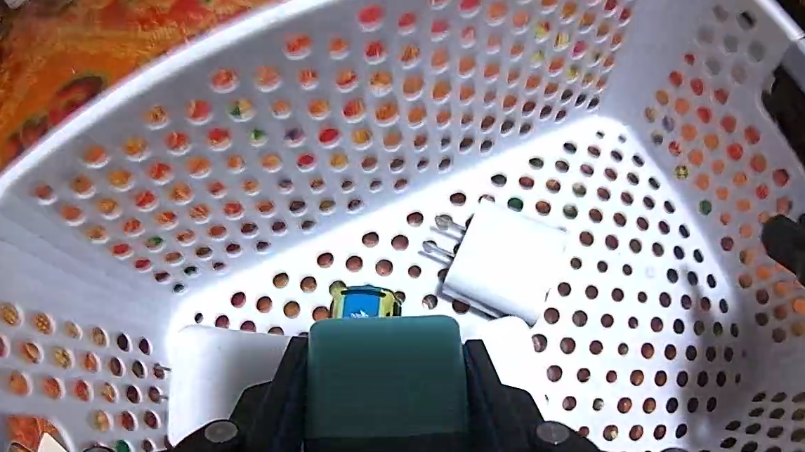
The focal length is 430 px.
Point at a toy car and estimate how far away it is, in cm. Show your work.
Location: (364, 302)
Edge pixels: (332, 302), (399, 300)
Apparent size = sqrt((399 - 332)^2 + (302 - 300)^2) = 67 px
Physical size: about 2.9 cm
Depth = focal length * physical size / apparent size = 430 * 2.9 / 67 = 18.6 cm
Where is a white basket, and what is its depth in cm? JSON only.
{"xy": [47, 190], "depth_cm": 11.6}
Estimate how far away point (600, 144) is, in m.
0.229
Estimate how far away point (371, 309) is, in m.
0.184
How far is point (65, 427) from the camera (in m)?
0.113
